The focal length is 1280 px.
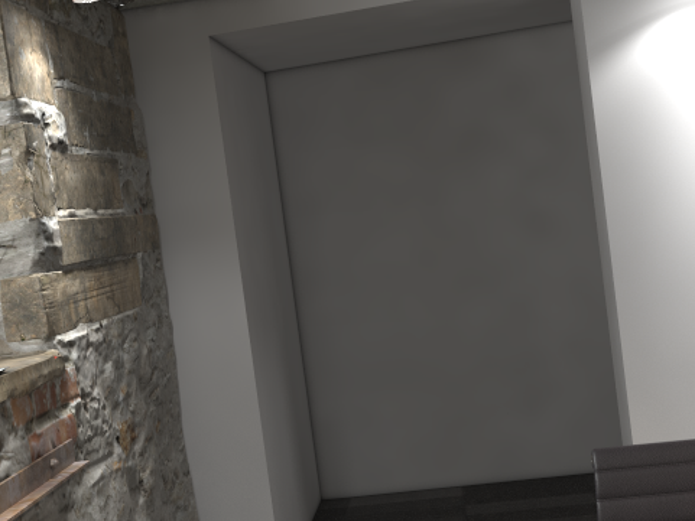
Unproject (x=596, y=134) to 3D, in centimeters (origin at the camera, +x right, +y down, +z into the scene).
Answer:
(85, -43, 449)

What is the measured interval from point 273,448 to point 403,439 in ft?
4.11

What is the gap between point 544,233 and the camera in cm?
585

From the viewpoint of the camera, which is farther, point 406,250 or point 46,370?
point 406,250

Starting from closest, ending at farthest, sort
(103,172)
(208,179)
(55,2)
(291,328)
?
(55,2) → (103,172) → (208,179) → (291,328)

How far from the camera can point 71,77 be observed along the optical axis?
3764mm

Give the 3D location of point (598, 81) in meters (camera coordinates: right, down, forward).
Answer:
(0.86, -0.61, 4.46)

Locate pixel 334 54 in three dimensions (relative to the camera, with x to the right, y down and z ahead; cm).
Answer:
(-6, -90, 565)

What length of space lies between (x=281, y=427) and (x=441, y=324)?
1155mm

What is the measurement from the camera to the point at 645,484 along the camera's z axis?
2341mm

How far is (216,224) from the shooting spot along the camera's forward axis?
15.1 ft

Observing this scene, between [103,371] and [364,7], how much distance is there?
165 centimetres

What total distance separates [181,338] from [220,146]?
0.71m

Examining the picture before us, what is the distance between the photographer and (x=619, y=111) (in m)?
4.46

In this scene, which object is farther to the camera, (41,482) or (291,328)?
(291,328)

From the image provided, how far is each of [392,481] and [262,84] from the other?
75.9 inches

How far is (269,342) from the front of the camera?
505 centimetres

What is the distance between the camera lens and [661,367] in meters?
4.49

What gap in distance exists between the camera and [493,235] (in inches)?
231

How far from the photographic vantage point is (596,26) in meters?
4.45

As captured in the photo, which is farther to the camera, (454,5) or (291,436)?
(291,436)

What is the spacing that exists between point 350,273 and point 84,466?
9.43 feet

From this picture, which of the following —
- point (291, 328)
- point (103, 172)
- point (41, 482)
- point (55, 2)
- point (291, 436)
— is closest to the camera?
point (41, 482)
